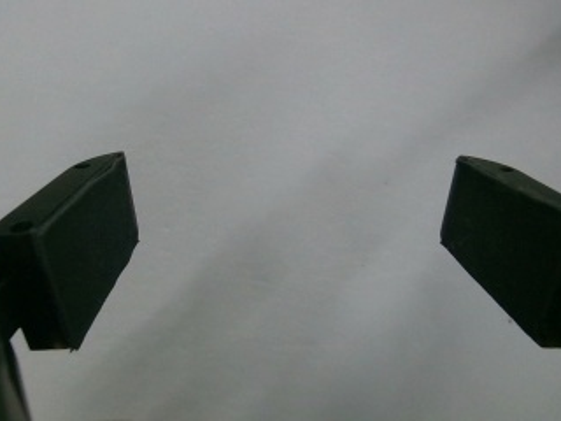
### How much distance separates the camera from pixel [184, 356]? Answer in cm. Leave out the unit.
13.1

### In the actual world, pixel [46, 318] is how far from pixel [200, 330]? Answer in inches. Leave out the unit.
2.9

